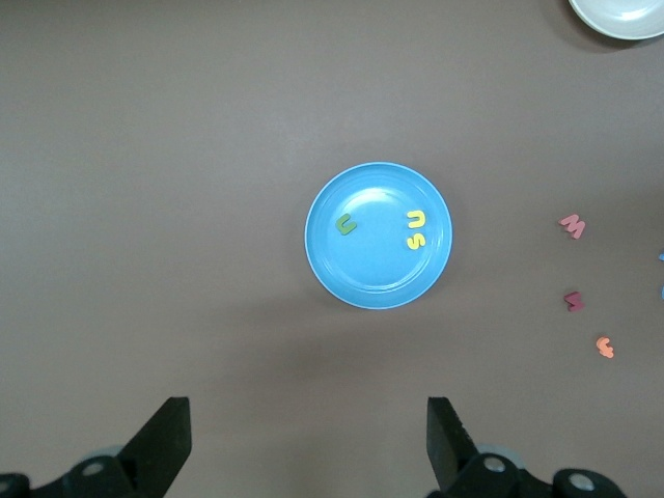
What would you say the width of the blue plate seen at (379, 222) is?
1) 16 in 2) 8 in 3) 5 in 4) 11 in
2
